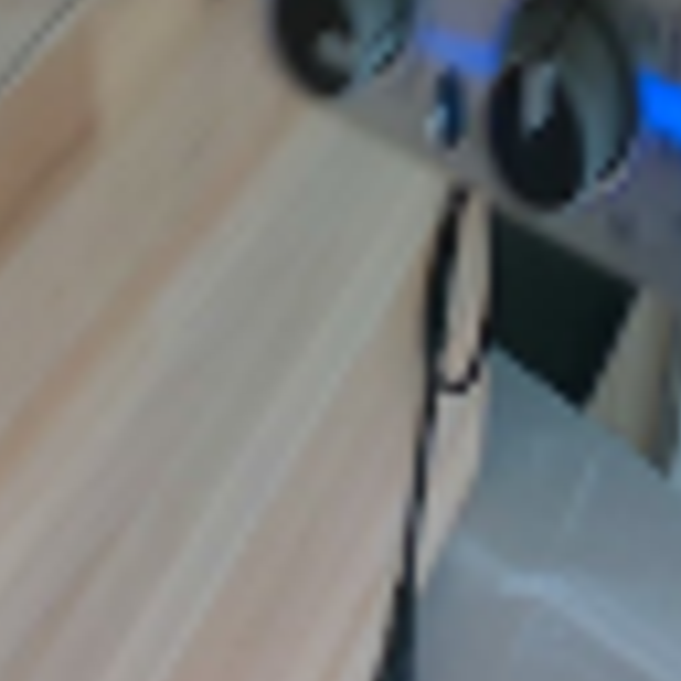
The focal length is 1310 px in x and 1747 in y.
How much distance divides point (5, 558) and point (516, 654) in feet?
1.599

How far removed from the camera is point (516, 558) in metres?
0.865

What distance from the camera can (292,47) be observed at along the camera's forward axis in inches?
14.08

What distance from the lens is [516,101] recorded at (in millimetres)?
334

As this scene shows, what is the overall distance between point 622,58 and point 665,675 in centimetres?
55.7

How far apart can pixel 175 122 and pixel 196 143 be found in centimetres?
1.7

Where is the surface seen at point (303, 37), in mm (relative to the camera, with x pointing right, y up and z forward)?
(-10, 62, 353)

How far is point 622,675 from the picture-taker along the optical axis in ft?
2.716

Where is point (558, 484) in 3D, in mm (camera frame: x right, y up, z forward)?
(148, -73, 897)

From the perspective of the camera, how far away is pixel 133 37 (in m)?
0.374

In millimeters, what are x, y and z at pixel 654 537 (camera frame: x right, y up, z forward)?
(208, -97, 881)

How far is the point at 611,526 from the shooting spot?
2.895 feet

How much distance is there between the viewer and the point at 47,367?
38.8 cm

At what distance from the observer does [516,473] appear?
35.37 inches

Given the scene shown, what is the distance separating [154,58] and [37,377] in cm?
7.8

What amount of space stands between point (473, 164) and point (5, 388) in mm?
140

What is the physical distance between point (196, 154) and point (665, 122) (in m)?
0.160

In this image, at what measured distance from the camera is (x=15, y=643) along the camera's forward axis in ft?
1.371
